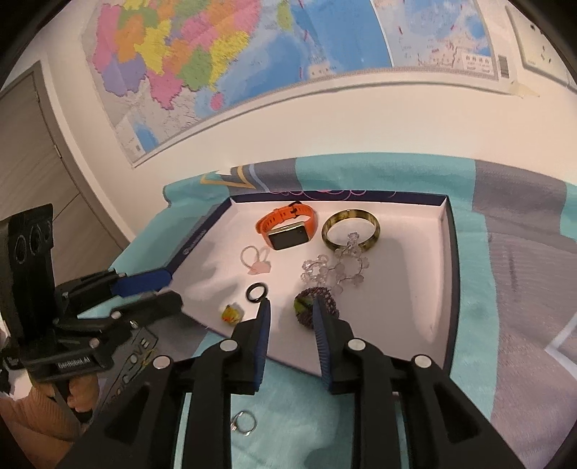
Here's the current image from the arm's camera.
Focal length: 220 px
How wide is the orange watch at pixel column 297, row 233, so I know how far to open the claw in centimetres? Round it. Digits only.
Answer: 6
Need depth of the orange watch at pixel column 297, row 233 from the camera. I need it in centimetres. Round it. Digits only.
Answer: 23
